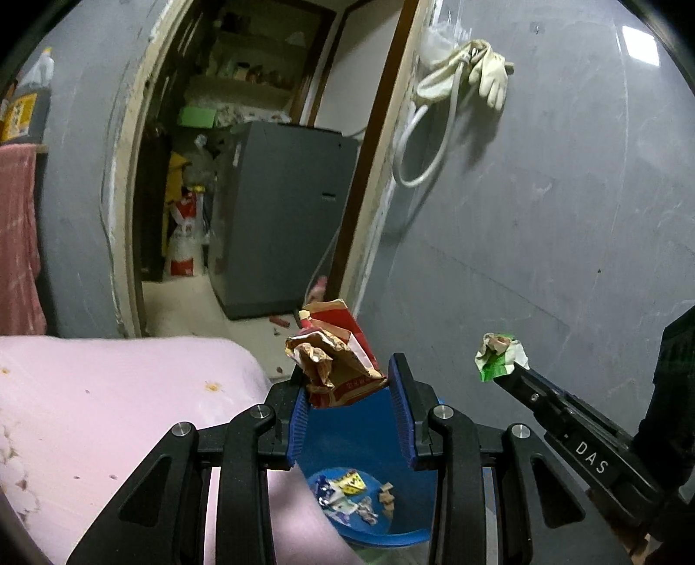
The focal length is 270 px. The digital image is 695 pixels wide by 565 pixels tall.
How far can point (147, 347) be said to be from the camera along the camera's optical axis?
0.734ft

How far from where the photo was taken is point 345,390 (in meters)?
0.099

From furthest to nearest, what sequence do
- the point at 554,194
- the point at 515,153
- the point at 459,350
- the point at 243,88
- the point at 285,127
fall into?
the point at 243,88, the point at 285,127, the point at 459,350, the point at 515,153, the point at 554,194

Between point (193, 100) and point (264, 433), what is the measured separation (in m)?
1.927

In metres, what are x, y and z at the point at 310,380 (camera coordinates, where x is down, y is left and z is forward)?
(0.033, 0.014, 0.096)

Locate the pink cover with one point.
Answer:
(109, 391)

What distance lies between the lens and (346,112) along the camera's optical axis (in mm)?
1174

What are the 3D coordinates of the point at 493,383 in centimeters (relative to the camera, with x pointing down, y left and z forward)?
(23.7, -37.7, 59.7)

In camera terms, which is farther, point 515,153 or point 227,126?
point 227,126

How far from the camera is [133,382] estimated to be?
17.5 centimetres

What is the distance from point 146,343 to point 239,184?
2.574 ft

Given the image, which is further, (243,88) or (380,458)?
(243,88)

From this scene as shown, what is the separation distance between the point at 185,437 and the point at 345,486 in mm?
508

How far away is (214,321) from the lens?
108.8 centimetres

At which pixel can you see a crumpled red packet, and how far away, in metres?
(337,361), 0.096 metres

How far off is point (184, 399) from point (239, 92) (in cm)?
191.5

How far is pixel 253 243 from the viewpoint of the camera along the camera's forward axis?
0.998 meters

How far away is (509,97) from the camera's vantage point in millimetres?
476

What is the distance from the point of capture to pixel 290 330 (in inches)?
46.66
